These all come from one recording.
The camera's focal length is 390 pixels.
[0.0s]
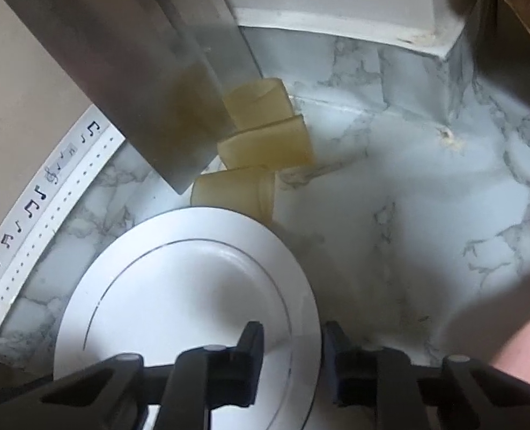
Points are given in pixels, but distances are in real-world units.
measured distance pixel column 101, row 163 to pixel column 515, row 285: 21.7 cm
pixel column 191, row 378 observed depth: 8.1 cm
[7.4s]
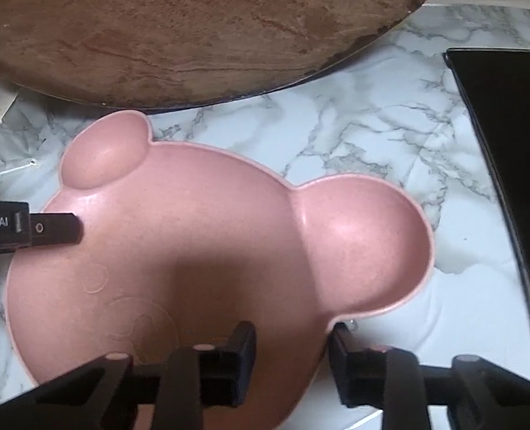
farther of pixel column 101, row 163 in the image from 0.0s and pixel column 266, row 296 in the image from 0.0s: pixel column 101, row 163 in the image from 0.0s
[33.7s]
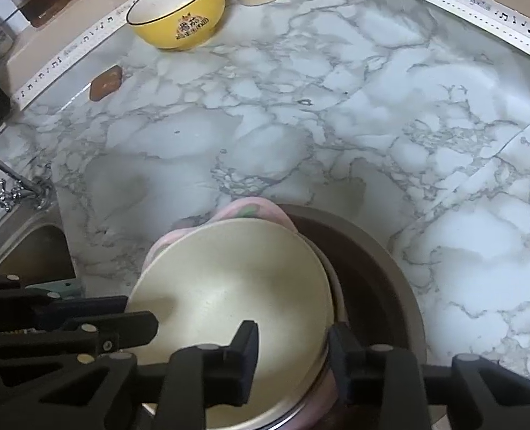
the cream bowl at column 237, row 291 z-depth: 19.9 cm
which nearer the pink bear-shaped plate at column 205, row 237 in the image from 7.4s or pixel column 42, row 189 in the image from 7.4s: the pink bear-shaped plate at column 205, row 237 in the image from 7.4s
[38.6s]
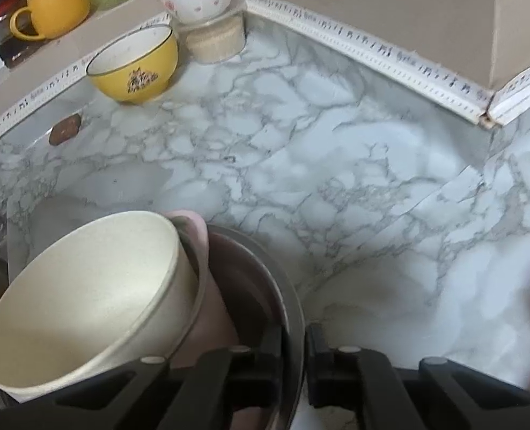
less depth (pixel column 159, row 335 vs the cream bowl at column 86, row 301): pixel column 159, row 335
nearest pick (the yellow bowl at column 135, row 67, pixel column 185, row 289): pixel column 185, row 289
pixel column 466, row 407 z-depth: 6.1 cm
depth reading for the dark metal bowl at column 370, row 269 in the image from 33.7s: 21.5 cm
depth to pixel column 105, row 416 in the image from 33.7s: 6.1 cm
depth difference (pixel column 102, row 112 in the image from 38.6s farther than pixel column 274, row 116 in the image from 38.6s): 12.6 cm
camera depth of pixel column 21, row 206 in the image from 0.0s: 18.9 cm
